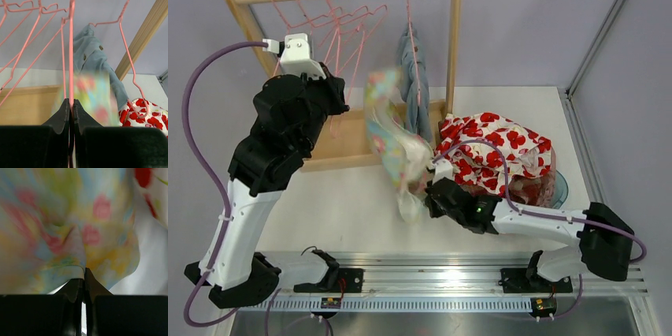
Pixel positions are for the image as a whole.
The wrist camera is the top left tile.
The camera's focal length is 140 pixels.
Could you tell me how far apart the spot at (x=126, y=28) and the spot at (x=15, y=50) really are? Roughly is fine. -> approx 0.54 metres
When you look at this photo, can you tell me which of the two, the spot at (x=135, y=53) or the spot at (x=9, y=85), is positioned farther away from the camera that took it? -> The spot at (x=9, y=85), by depth.
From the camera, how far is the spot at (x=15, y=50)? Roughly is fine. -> I'd say 0.65 metres.
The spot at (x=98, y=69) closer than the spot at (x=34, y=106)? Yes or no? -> yes
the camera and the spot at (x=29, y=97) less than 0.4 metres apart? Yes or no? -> no
